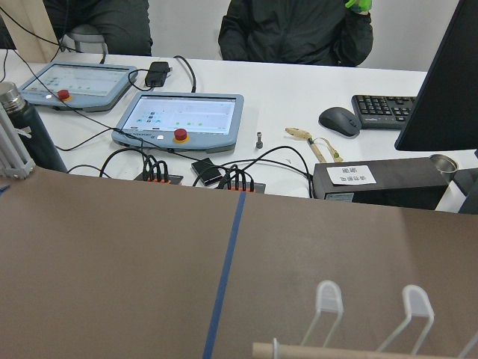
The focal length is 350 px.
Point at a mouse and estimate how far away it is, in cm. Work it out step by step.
Pixel: (337, 119)
Edges: (322, 112), (360, 128)
Size in the image = √((360 − 322)² + (128 − 112)²) = 41 px
Actual size ≈ 9.9 cm
Distance from the camera = focal length × actual size / size in the image = 350 × 9.9 / 41 = 84.5 cm
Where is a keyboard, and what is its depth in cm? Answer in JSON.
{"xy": [385, 112], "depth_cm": 87.7}
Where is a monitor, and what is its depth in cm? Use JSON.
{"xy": [442, 123], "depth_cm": 54.6}
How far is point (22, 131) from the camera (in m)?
0.574
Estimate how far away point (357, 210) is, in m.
0.533
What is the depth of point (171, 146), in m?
0.773
